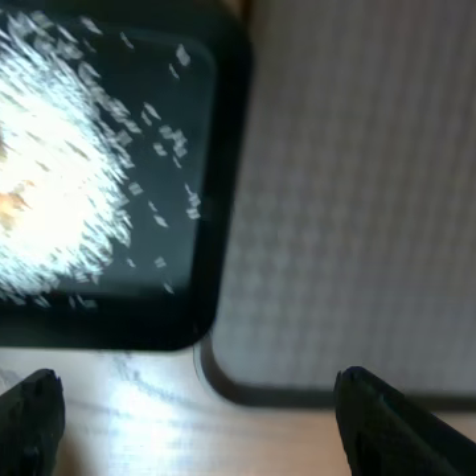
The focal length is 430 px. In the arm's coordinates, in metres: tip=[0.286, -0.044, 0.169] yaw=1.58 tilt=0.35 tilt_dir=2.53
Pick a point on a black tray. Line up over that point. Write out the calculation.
Black tray: at (147, 310)
Spot straight below the gripper: (133, 244)
Error right in the picture ≈ 0.009 m
Error up in the picture ≈ -0.043 m
Picture right, in the arm's axes = (cos(yaw), sin(yaw)) = (cos(1.58), sin(1.58)) = (-0.009, 1.000)
Picture up, in the arm's axes = (-sin(yaw), cos(yaw)) = (-1.000, -0.009)
Move = error right × picture right + error up × picture up = 0.009 × (-0.009, 1.000) + (-0.043) × (-1.000, -0.009) = (0.043, 0.009) m
Goal = tip + move = (0.286, -0.044) + (0.043, 0.009) = (0.329, -0.035) m
Length of the move = √(0.043² + 0.009²) = 0.044 m
Already lined up (within 0.02 m)? 0.044 ≥ 0.02, so no
